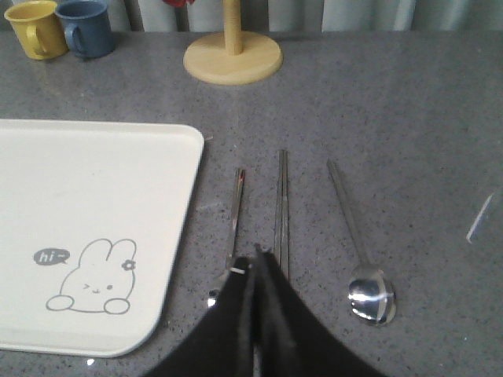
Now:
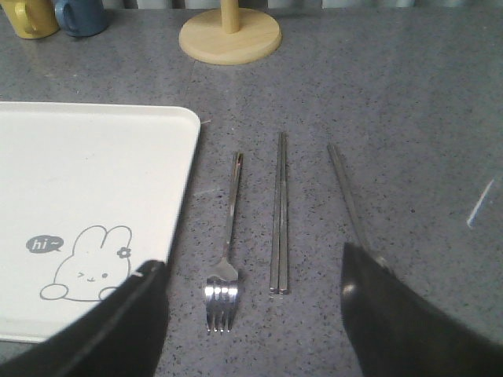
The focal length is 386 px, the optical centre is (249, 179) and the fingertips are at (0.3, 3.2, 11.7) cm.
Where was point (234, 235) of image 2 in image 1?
[236, 248]
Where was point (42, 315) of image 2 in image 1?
[49, 325]
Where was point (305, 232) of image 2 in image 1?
[305, 245]
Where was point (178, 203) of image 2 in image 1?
[182, 218]
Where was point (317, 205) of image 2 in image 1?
[317, 219]
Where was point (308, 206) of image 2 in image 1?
[309, 221]
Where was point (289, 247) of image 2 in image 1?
[290, 260]
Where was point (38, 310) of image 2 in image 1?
[44, 321]
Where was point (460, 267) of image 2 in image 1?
[458, 280]
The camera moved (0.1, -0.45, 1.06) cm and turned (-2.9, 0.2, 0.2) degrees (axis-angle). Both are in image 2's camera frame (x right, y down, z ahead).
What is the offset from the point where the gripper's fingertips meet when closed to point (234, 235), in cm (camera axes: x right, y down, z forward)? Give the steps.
Same point in image 1: (236, 248)
Lens distortion: small
Corrected for the turn = (236, 248) rotated by (2.9, -0.2, -0.2) degrees = (235, 228)
Parallax in y = 228 - 235 = -7 px, too small to triangulate
Depth ≈ 33.8 cm
Right of the camera = (x - centre x) × depth / focal length = (234 - 249) × 33.8 / 386 = -1.3 cm
Down from the camera = (y - centre y) × depth / focal length = (235 - 179) × 33.8 / 386 = 4.9 cm
Offset = (right, down, depth) - fingertips = (-1.3, 4.9, 33.8) - (0.3, 3.2, 11.7) = (-1.6, 1.7, 22.1) cm
Is that point where the fingertips would close? no
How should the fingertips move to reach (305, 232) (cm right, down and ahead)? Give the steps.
Same point in image 1: (305, 245)
Lens distortion: small
Corrected for the turn = (305, 245) rotated by (2.9, -0.2, -0.2) degrees = (303, 225)
Parallax in y = 225 - 232 = -7 px, too small to triangulate
Depth ≈ 33.8 cm
Right of the camera = (x - centre x) × depth / focal length = (305 - 249) × 33.8 / 386 = 4.9 cm
Down from the camera = (y - centre y) × depth / focal length = (232 - 179) × 33.8 / 386 = 4.6 cm
Offset = (right, down, depth) - fingertips = (4.9, 4.6, 33.8) - (0.3, 3.2, 11.7) = (4.6, 1.4, 22.1) cm
Is that point where the fingertips would close? no
